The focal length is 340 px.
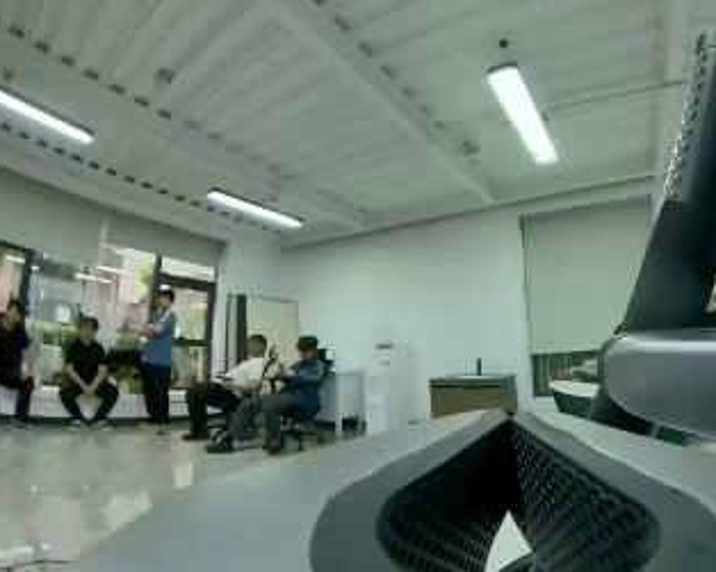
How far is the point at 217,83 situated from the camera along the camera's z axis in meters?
2.480

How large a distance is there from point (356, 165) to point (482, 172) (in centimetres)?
132.2

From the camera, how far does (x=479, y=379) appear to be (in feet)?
10.084

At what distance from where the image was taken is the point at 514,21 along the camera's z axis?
149.9 cm

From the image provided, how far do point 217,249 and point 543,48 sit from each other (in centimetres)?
513.3

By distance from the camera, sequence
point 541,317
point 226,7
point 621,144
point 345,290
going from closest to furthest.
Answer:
point 226,7, point 621,144, point 541,317, point 345,290

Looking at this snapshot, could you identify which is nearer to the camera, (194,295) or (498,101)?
(498,101)

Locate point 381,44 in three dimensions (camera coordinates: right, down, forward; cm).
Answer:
(4.1, -149.3, 191.5)

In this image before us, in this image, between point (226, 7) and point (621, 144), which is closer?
point (226, 7)

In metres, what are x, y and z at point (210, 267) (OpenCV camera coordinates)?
(-2.209, -0.240, 5.472)

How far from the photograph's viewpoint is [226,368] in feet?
17.296

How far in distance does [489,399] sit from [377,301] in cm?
207.9

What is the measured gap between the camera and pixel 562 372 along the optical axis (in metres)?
3.120

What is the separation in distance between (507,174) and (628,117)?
1.462 m

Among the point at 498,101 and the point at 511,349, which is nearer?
the point at 498,101

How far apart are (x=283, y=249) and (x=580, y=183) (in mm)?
4620

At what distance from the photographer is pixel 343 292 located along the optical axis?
503.7 centimetres

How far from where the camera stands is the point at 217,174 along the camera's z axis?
405.1cm

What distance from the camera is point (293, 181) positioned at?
13.157 feet

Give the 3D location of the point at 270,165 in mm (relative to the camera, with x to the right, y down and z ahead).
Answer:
(-972, -1234, 3721)

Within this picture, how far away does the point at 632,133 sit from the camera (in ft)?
7.194

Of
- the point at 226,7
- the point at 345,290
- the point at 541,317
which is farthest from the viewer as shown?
the point at 345,290

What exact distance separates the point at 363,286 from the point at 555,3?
3.966 m
